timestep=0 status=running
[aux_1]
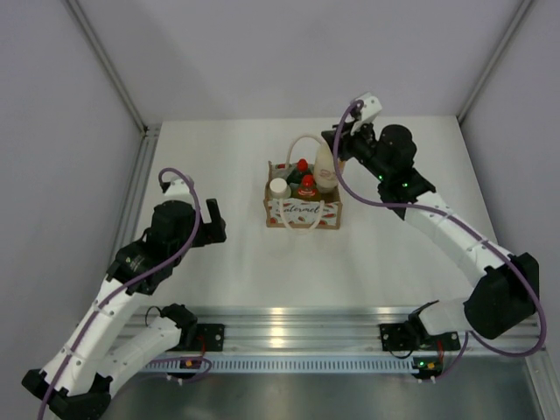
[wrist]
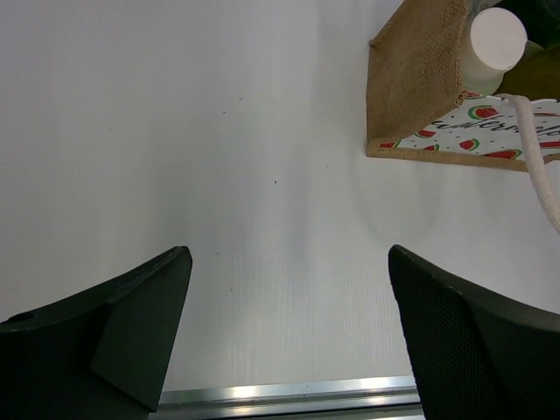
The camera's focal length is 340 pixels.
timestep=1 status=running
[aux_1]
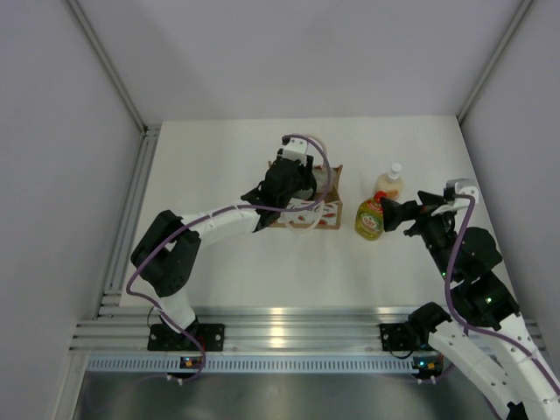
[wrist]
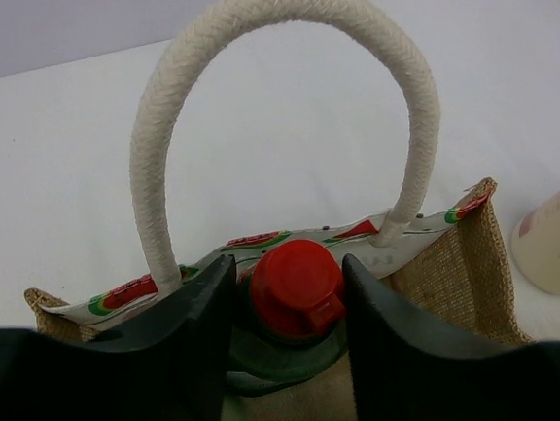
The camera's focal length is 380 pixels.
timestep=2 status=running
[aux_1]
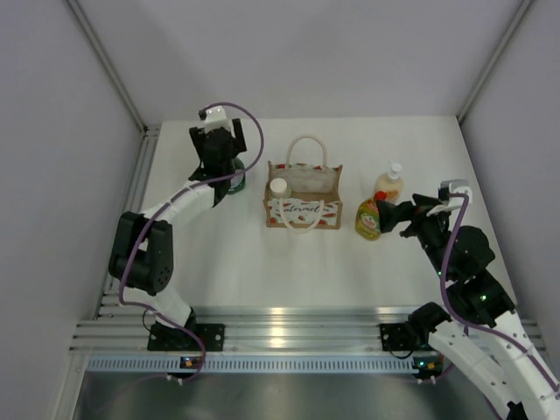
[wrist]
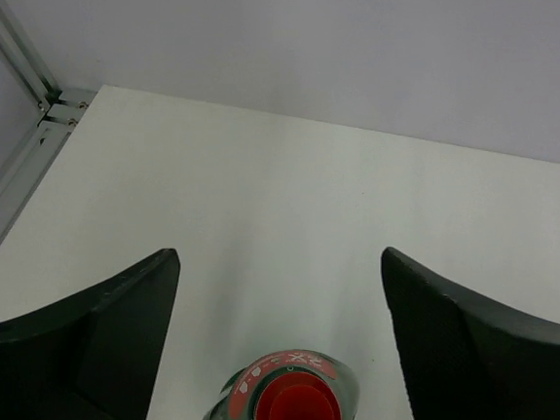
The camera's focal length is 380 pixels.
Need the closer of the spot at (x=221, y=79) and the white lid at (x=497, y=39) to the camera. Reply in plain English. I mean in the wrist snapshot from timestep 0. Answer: That's the white lid at (x=497, y=39).
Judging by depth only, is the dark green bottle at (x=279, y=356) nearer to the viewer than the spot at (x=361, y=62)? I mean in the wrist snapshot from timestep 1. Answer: Yes
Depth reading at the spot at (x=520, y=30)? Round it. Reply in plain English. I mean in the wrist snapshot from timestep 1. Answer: That's 47 cm.
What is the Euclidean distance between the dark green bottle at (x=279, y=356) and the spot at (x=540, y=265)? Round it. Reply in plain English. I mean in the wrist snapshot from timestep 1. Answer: Looks like 27 cm.
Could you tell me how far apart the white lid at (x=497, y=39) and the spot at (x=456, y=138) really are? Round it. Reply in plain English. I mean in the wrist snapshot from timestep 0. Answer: Just about 12 cm.
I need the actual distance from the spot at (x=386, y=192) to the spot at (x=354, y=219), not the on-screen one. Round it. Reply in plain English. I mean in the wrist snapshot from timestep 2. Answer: About 5 cm, straight-line.
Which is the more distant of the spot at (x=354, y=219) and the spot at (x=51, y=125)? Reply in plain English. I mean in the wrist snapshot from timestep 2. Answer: The farther one is the spot at (x=51, y=125).
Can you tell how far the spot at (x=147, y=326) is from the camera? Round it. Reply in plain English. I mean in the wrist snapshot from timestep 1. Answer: 8 cm from the camera.
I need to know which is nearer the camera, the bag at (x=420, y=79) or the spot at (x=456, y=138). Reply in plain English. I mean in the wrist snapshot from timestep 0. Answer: I'd say the bag at (x=420, y=79).
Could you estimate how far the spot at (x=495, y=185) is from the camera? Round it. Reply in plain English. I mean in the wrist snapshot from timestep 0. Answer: The spot at (x=495, y=185) sits about 41 cm away.
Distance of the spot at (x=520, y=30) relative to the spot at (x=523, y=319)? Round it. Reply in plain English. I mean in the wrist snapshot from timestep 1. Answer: I'd say 37 cm.
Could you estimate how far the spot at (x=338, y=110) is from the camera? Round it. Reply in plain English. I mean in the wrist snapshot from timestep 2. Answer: 44 cm, roughly.
